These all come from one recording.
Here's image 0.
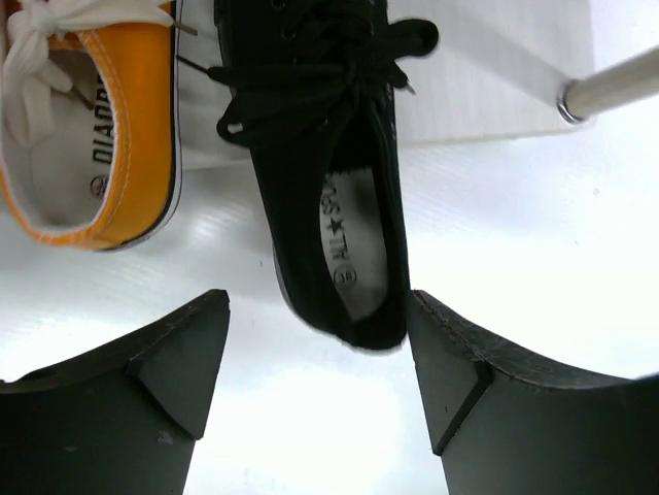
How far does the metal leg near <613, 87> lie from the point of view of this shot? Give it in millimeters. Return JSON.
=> {"value_mm": 241}
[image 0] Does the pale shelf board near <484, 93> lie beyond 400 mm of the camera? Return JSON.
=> {"value": false}
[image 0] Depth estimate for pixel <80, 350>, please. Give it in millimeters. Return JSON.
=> {"value_mm": 265}
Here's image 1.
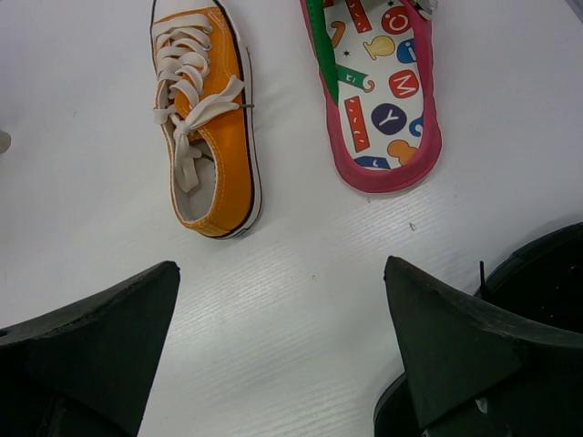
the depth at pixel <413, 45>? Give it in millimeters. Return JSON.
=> {"value_mm": 277}
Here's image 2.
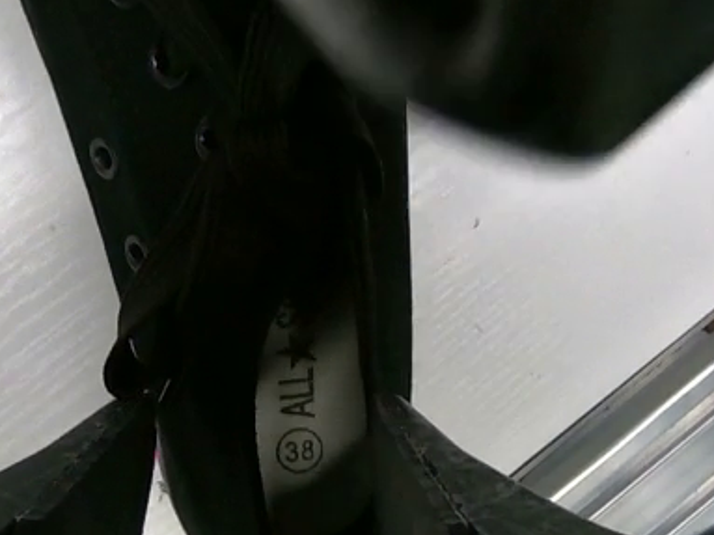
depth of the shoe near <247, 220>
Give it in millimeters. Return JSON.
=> {"value_mm": 135}
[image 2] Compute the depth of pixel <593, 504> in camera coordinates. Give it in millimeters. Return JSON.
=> {"value_mm": 251}
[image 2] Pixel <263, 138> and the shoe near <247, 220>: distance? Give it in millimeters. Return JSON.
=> {"value_mm": 15}
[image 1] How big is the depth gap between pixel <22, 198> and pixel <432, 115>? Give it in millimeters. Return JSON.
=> {"value_mm": 113}
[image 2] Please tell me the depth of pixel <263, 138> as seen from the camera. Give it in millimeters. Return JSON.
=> {"value_mm": 131}
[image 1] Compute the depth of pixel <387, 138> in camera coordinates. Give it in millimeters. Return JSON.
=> {"value_mm": 268}
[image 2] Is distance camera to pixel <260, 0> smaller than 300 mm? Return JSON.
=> {"value": true}
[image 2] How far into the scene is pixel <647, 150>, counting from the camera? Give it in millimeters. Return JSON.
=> {"value_mm": 229}
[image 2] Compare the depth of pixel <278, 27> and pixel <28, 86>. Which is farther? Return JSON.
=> {"value": "pixel <28, 86>"}
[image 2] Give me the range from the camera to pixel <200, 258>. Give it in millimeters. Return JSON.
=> {"value_mm": 138}
